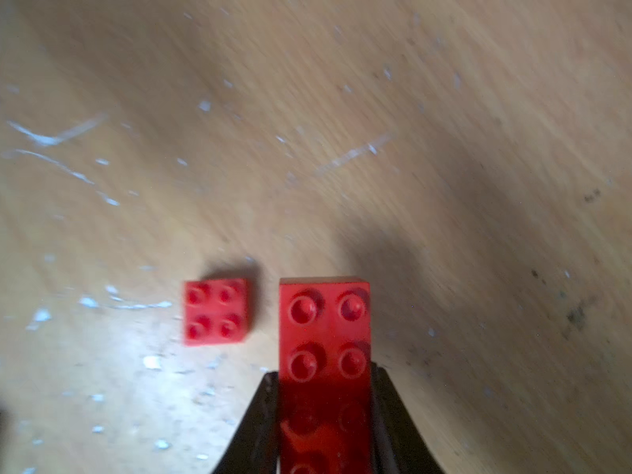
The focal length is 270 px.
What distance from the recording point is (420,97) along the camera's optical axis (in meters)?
0.186

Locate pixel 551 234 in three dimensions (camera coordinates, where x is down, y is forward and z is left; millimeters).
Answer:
(-2, 181, -159)

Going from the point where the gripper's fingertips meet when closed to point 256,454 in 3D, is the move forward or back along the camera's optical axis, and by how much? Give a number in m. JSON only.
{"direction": "back", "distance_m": 0.031}

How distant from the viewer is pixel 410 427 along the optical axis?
0.070 m

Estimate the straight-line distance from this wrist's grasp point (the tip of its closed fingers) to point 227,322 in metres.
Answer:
0.063

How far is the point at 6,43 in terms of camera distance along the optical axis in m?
0.169

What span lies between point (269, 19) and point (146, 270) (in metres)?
0.177

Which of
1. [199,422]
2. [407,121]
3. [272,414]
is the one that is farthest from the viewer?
[407,121]

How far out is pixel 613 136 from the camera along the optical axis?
195mm

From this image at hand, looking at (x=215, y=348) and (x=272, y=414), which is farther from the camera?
(x=215, y=348)

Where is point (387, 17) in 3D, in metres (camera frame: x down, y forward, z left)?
(-0.149, 0.193, -0.052)

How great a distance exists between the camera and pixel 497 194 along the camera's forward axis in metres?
0.182

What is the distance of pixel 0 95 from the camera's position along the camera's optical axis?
6.49 inches

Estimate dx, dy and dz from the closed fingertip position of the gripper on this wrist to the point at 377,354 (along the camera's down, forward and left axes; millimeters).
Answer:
(16, 66, -37)

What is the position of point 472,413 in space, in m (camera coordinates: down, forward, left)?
(0.099, 0.162, -0.094)

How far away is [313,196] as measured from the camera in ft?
0.561

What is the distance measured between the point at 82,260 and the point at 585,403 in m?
0.319

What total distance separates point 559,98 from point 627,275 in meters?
0.124

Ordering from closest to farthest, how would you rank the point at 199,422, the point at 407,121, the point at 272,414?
the point at 272,414 → the point at 199,422 → the point at 407,121

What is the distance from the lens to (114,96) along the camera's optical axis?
0.557 feet

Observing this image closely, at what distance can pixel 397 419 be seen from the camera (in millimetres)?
72

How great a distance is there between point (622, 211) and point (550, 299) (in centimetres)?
8.4

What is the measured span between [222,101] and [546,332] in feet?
0.829

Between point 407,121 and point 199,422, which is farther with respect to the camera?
point 407,121

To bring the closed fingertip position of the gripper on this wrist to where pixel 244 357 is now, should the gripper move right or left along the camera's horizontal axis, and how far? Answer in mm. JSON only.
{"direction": "left", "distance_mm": 42}

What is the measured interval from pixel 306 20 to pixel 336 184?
0.374ft
